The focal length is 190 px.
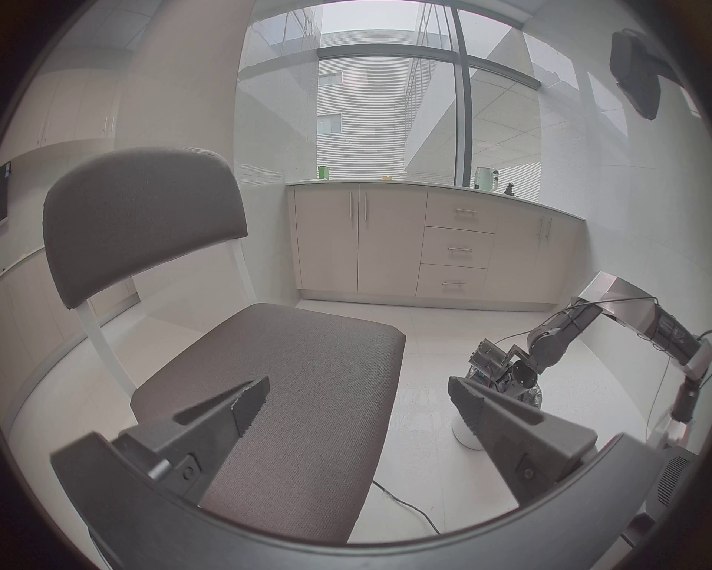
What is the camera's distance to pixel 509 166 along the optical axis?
3.915ft

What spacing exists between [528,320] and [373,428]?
1.544 metres

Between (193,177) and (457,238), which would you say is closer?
(193,177)

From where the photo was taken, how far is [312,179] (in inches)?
52.43

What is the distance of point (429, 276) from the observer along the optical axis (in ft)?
3.716

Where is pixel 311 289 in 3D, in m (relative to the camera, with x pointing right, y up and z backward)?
(-0.293, -0.031, -1.268)

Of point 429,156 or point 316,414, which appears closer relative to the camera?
point 316,414

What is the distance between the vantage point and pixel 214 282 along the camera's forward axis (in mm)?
748

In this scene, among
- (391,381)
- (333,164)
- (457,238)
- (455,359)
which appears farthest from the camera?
(333,164)

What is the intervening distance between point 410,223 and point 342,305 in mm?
685

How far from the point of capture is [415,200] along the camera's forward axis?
962 millimetres

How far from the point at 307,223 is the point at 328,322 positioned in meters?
0.865

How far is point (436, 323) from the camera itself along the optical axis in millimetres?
1110

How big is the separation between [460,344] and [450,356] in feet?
0.437

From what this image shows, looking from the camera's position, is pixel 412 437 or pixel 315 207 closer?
pixel 412 437

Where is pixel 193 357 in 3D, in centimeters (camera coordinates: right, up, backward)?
(-28.1, -12.5, -25.8)

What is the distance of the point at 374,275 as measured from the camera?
3.855 feet

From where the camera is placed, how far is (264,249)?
86.0 centimetres

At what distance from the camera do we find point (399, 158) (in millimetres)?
1354

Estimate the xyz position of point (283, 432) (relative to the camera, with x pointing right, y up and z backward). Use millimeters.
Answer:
(-77, -159, -167)

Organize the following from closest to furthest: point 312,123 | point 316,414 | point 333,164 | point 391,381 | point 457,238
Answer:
point 316,414, point 391,381, point 457,238, point 312,123, point 333,164

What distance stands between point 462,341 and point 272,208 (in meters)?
1.223

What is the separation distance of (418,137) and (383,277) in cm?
114.4
